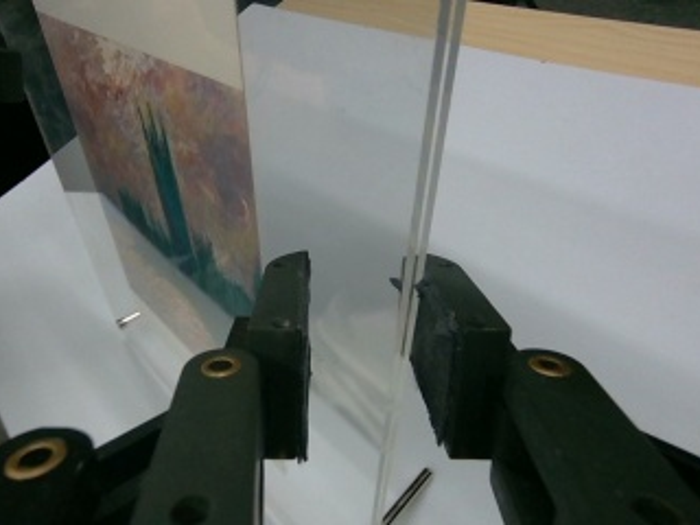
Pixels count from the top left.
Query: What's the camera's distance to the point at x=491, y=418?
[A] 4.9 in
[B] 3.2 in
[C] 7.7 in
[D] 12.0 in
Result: B
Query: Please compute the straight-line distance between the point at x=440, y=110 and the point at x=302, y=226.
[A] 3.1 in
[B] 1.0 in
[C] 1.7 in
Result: C
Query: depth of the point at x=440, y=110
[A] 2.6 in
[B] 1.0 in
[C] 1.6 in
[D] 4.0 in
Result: A
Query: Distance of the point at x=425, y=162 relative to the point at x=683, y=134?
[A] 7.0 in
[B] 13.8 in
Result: B
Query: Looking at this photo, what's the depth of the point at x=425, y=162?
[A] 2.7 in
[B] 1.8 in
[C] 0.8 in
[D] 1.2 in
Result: A
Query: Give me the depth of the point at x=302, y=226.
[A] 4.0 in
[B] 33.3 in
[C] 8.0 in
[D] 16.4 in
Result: A
